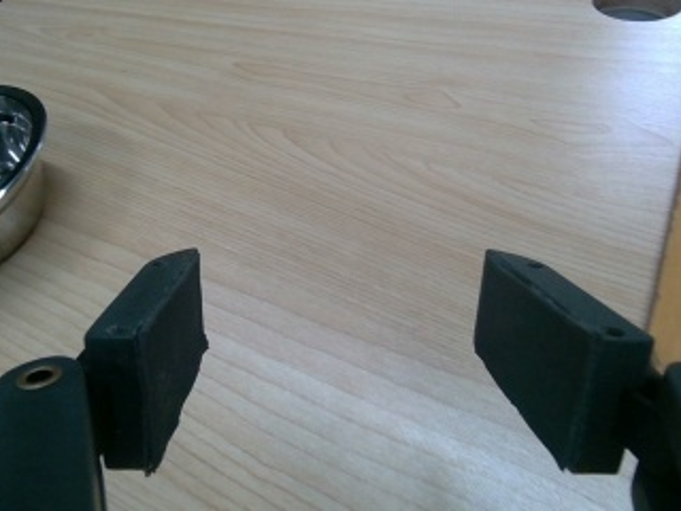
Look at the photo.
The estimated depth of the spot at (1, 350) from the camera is 19 cm.
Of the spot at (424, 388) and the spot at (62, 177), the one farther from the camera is the spot at (62, 177).
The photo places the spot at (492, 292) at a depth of 10 cm.
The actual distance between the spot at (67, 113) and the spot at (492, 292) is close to 32 cm.
